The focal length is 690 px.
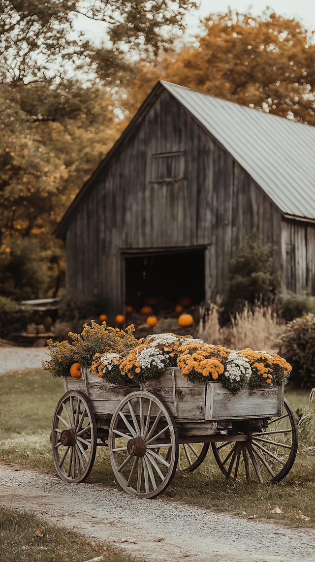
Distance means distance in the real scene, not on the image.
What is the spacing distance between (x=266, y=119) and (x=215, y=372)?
671 inches

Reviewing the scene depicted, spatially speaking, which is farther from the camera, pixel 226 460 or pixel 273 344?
pixel 273 344

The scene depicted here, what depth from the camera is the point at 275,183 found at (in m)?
17.0

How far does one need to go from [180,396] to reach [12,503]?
5.53ft

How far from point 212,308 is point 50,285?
20.7 metres

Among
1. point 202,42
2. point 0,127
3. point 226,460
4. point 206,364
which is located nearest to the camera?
point 206,364

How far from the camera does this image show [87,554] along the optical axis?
173 inches

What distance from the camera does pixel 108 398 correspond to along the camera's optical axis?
253 inches

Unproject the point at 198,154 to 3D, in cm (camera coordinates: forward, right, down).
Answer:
(1794, 108, -332)

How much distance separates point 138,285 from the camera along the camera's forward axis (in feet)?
71.5

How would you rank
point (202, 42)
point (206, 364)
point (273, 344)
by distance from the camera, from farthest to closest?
1. point (202, 42)
2. point (273, 344)
3. point (206, 364)

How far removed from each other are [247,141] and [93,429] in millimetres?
13583

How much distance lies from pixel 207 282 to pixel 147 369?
11670 mm

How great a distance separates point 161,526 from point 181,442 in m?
0.93

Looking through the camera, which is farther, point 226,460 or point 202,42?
point 202,42

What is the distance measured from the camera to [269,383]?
19.0 ft

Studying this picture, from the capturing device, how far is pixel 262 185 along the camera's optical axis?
1645cm

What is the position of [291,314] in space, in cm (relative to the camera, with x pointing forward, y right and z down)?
(1608, 315, 78)

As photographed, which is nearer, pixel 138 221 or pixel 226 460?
pixel 226 460

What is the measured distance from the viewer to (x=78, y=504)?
575 cm

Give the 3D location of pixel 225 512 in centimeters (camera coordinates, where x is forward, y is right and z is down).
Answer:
(541, 54, 183)

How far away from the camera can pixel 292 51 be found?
29000mm

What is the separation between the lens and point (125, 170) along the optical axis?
63.1ft
